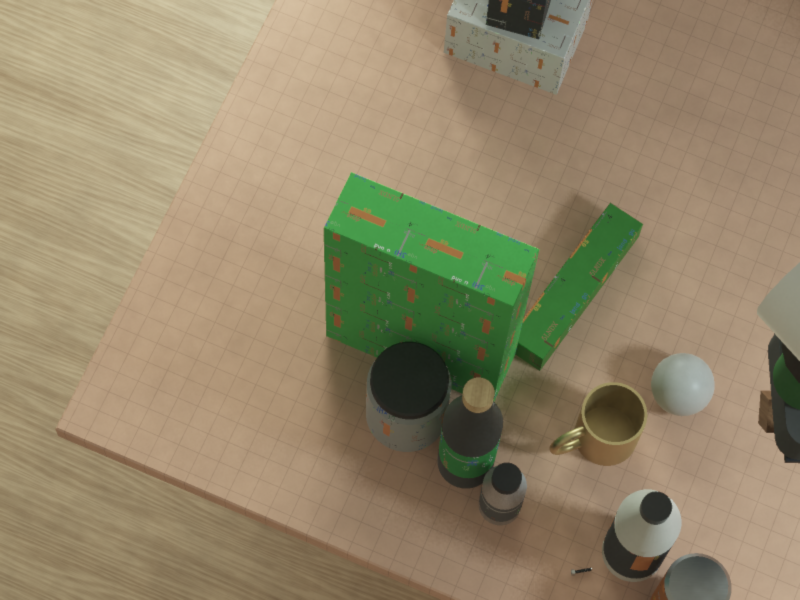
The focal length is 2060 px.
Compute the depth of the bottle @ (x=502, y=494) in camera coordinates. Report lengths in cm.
208 cm
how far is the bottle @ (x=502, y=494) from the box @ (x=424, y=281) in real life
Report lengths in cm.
26 cm
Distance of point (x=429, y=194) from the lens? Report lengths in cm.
229 cm
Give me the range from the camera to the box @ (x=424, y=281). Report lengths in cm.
196 cm
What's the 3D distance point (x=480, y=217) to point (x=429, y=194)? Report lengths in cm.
6 cm
